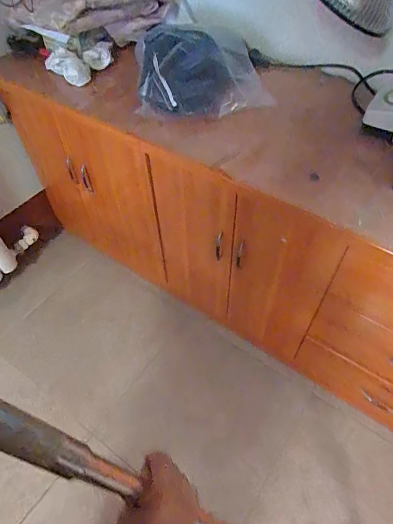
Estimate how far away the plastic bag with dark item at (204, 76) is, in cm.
90.1
